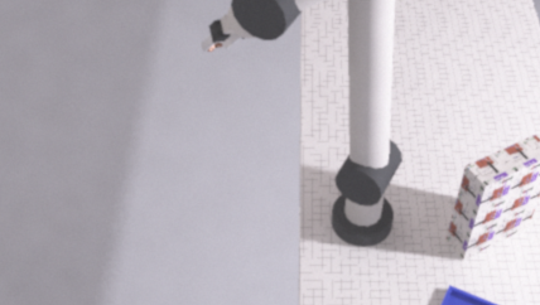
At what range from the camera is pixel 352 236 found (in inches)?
58.78

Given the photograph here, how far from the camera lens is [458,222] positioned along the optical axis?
4.784 ft

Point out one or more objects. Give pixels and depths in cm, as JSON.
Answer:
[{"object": "box", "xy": [498, 195], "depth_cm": 138.6}]

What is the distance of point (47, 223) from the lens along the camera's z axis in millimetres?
2671

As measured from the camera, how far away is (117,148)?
2.893m

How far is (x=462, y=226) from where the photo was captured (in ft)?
4.761

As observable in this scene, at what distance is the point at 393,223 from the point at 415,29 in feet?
1.936

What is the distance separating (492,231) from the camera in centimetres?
147.1

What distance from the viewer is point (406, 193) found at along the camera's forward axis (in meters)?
1.600

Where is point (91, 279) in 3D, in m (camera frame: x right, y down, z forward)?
(-0.539, 0.383, 2.530)

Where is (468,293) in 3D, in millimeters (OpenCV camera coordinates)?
(348, 246, 1431)

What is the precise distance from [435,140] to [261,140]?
1280 millimetres

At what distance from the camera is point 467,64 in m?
1.856
